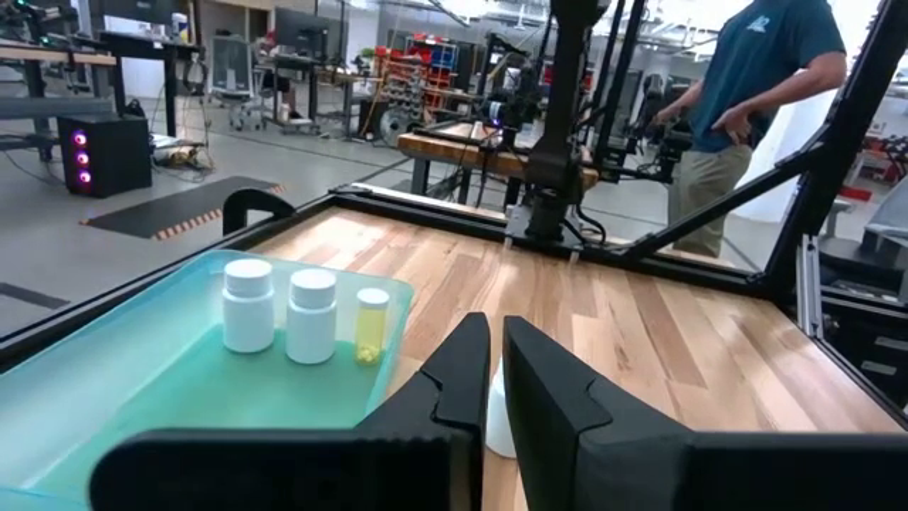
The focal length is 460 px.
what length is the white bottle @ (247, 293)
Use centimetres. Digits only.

7.8

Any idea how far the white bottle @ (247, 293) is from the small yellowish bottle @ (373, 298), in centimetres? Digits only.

10.0

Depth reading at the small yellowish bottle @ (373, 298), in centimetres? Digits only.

38.1

